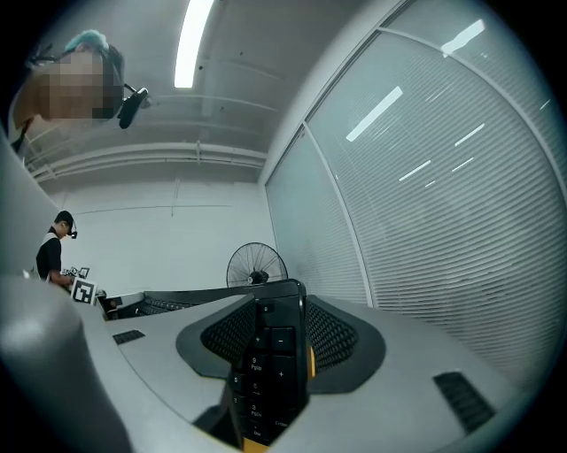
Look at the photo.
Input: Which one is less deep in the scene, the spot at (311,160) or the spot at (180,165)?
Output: spot at (311,160)
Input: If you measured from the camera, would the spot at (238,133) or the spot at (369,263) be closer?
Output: spot at (369,263)
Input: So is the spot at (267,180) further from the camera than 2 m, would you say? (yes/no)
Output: no
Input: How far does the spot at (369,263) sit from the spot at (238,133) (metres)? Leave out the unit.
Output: 2.20
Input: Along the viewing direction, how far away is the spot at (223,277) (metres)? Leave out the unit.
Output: 1.34
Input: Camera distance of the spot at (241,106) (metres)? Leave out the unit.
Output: 1.48
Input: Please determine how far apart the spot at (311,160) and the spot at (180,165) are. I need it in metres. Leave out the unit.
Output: 1.79
